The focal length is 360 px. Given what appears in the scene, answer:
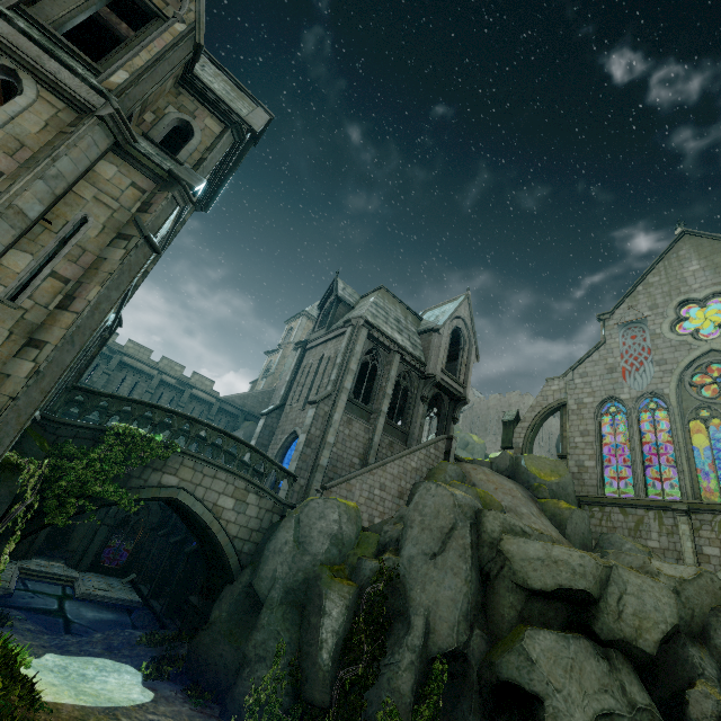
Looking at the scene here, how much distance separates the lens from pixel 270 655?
36.1ft

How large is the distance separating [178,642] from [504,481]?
17.8 m

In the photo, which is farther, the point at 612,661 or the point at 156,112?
the point at 156,112

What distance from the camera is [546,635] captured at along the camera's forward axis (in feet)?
30.3

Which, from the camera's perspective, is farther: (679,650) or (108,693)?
(108,693)

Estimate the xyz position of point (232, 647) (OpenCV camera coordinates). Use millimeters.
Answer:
(-4143, 9289, 11680)

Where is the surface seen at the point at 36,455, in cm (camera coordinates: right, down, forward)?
(-892, 262, 993)

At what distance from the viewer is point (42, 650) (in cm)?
1167

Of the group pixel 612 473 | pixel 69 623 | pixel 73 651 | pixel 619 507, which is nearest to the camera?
pixel 73 651

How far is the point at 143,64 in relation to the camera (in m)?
11.2

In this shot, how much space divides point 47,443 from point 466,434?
4660cm

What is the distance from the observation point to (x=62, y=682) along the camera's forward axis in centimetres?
1003

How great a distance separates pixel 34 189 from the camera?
28.1ft

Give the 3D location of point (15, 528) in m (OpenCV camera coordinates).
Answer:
(-9.37, 4.57, 9.78)

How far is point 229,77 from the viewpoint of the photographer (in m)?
17.8

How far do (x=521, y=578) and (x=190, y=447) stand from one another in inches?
1046

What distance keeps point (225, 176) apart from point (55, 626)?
73.2 feet

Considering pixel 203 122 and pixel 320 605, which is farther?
pixel 203 122

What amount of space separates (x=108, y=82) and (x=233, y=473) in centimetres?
1314

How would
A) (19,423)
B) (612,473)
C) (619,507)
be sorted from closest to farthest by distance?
(19,423)
(619,507)
(612,473)

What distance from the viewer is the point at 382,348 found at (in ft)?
82.7

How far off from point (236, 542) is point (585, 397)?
985 inches

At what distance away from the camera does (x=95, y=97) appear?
992 cm
